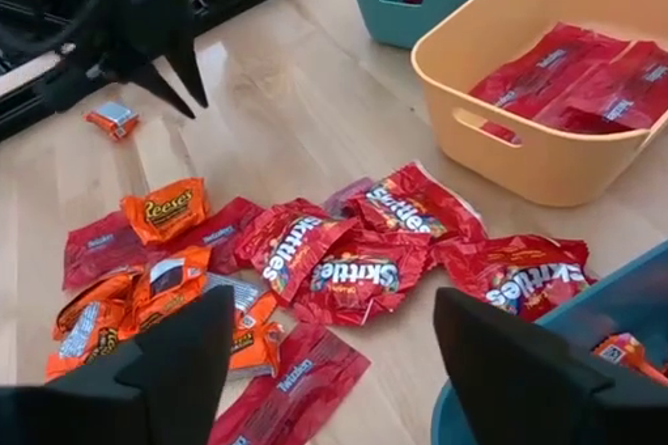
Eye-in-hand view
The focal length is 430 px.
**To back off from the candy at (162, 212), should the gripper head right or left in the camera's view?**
right

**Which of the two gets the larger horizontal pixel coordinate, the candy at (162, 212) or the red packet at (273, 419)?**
the red packet

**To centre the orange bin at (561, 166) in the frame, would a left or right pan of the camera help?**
right

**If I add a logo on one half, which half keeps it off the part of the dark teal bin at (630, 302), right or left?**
left

